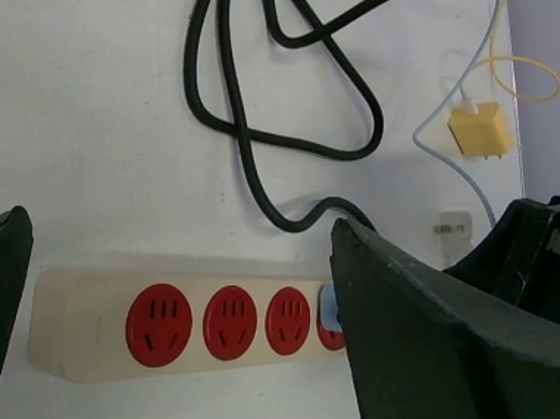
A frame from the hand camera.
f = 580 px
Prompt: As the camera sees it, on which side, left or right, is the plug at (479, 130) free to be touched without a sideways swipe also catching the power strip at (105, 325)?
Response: right

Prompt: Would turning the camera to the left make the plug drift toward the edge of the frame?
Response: yes

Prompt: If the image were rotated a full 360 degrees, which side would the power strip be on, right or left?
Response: left

